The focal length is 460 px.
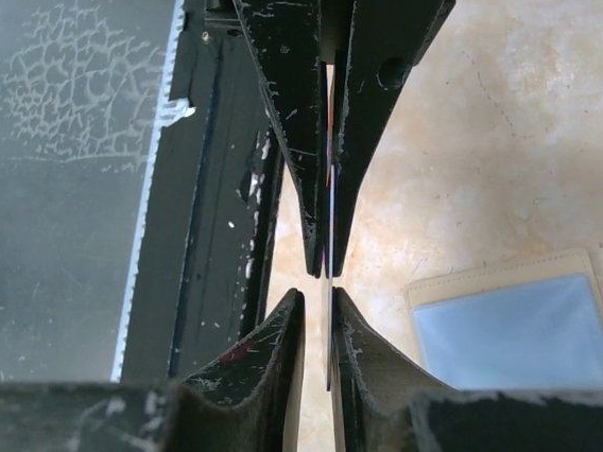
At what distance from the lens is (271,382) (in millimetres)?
76

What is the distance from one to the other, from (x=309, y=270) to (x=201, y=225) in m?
0.233

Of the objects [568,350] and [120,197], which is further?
[120,197]

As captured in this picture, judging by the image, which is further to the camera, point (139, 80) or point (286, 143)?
point (139, 80)

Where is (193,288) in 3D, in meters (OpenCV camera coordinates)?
(-0.086, 0.050, 0.373)

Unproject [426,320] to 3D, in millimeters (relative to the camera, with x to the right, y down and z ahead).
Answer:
(74, 56, 265)

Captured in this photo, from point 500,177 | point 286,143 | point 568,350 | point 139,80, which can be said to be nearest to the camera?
point 286,143

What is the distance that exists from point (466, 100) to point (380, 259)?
11.6 cm

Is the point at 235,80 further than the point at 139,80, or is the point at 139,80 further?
the point at 139,80

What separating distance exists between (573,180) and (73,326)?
424 millimetres

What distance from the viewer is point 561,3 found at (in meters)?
0.268

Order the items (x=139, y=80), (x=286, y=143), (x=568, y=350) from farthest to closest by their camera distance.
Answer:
(x=139, y=80) > (x=568, y=350) > (x=286, y=143)

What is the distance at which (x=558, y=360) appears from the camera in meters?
0.228

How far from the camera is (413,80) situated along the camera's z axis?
30.9 centimetres

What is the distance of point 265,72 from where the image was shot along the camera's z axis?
0.376 feet

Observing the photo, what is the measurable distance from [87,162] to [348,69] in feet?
1.363

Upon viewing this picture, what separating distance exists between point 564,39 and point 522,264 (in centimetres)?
13.6

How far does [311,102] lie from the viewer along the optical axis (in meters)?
0.121

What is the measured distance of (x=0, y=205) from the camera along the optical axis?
529 millimetres

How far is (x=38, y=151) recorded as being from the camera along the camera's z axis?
20.04 inches

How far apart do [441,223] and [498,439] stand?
10.38 inches

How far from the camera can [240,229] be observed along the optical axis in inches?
14.20

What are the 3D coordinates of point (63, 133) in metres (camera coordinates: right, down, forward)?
(-0.247, -0.097, 0.492)
